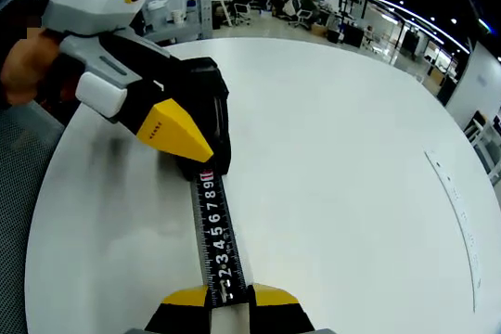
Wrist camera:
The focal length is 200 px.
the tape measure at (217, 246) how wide Something like 24 millimeters.
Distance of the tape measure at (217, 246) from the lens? Roughly 123 millimeters from the viewpoint.
